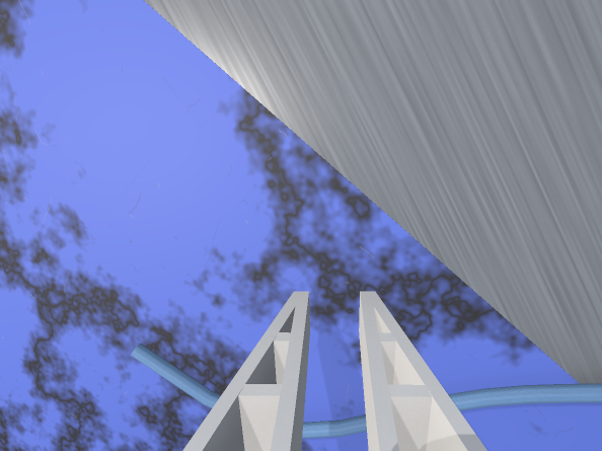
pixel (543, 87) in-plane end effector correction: Right: 2.2 inches; up: 2.5 inches.
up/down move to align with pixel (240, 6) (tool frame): Up: 3.4 inches.
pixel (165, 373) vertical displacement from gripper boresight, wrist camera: Down: 1.6 inches.
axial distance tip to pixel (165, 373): 0.7 inches.
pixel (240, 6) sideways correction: Left: 1.1 inches.
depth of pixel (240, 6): 5.0 inches.
